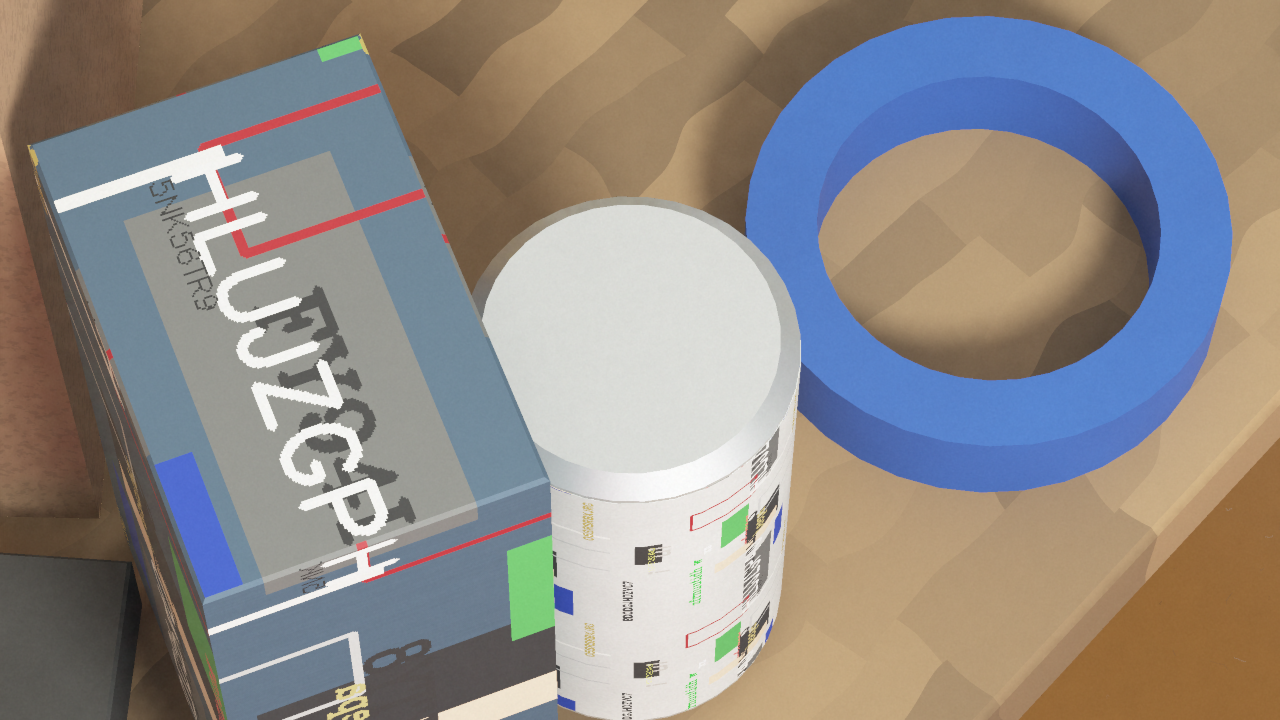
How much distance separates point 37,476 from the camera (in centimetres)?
93.5

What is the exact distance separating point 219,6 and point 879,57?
156 mm

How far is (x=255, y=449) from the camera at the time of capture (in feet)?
2.519

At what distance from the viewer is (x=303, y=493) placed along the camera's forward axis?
764 mm

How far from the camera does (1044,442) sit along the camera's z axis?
0.938m

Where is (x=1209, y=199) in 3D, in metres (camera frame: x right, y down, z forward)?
(0.126, -0.036, 0.964)

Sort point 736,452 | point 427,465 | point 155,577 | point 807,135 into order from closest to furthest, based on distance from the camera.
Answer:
point 427,465 < point 736,452 < point 155,577 < point 807,135

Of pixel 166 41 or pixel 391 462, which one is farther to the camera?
pixel 166 41

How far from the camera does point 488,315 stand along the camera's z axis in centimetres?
84.0

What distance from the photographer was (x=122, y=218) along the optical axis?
0.788 meters

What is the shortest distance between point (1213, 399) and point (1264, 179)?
5.8 cm

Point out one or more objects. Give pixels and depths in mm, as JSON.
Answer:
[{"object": "can", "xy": [652, 442], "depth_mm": 828}, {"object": "box", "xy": [303, 405], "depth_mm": 772}]

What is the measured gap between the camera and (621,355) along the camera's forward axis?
2.745ft

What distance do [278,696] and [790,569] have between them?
17.8 cm

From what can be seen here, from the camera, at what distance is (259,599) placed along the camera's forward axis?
76.2 centimetres

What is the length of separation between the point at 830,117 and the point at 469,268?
0.290 feet

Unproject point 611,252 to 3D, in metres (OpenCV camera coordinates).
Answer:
(-0.006, -0.021, 0.846)

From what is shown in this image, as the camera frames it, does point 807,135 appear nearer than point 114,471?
No
